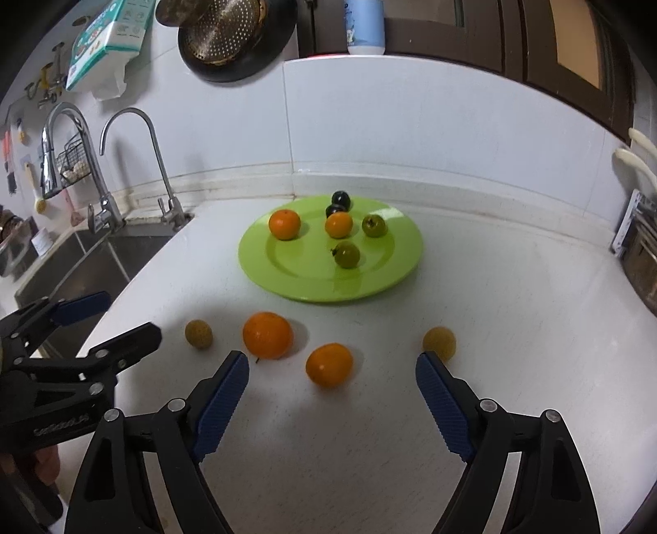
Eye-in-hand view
Input: Set the gripper width for the small orange: how wide is it? Answer in a sentence.
Output: I'd put it at 3 cm.
Input: Which would the camera see as farther away: the green plate or the small orange? Answer in a sentence.
Output: The green plate is more distant.
Input: Distance between the small orange at (328, 364) and the green plate at (287, 283) please
Tell me briefly.
Output: 10 cm or so.
